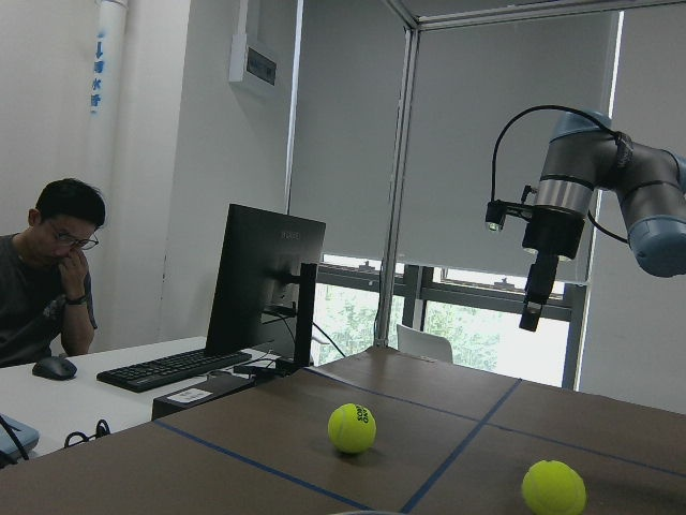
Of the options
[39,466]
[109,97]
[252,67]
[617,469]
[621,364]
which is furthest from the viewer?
[252,67]

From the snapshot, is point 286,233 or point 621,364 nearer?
point 286,233

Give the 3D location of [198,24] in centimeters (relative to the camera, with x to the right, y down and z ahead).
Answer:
(-67.7, -110.6, 233.4)

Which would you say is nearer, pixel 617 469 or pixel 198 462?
pixel 198 462

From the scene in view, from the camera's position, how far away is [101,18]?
235.1 cm

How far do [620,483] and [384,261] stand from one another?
0.87 m

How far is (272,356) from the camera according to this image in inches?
61.77

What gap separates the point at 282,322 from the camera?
4.185 ft

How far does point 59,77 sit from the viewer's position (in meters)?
2.35

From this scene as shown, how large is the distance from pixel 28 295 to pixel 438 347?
1.53m

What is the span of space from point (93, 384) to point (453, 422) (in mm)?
820

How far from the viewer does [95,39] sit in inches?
94.29

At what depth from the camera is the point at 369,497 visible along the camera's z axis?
1.948 ft

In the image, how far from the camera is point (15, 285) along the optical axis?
5.084 feet

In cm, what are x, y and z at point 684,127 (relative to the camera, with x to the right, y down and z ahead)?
(146.4, -56.8, 212.3)

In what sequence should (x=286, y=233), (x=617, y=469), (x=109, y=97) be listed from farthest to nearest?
1. (x=109, y=97)
2. (x=286, y=233)
3. (x=617, y=469)

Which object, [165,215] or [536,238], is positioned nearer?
[536,238]

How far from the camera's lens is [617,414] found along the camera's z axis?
102.5 cm

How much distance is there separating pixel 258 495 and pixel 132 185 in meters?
2.12

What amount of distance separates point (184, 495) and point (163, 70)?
2198mm

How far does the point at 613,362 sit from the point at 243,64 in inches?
89.91

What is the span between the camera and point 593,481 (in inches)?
27.66

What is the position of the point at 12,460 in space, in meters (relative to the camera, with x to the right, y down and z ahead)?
(-0.445, 0.271, 0.665)
